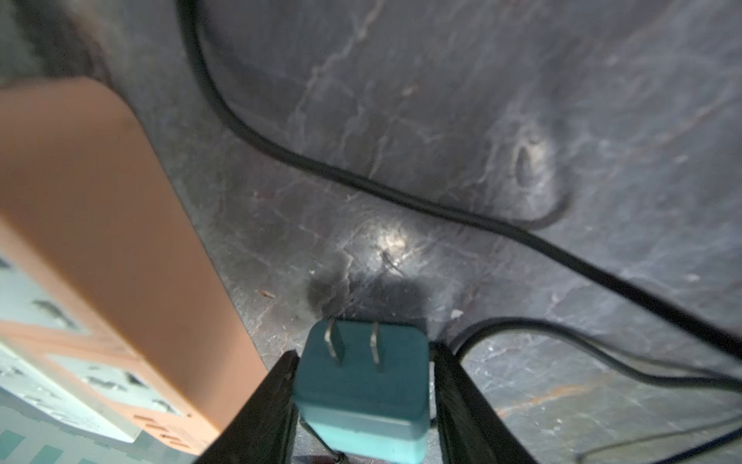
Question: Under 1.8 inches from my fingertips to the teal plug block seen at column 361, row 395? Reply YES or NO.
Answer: YES

